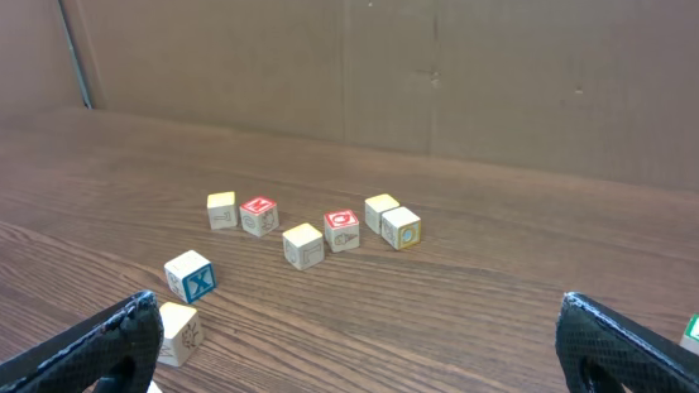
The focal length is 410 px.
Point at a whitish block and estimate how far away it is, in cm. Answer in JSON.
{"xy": [178, 316], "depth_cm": 31.0}
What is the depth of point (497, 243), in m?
0.44
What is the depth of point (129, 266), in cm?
41.5
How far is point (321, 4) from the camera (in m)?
0.63
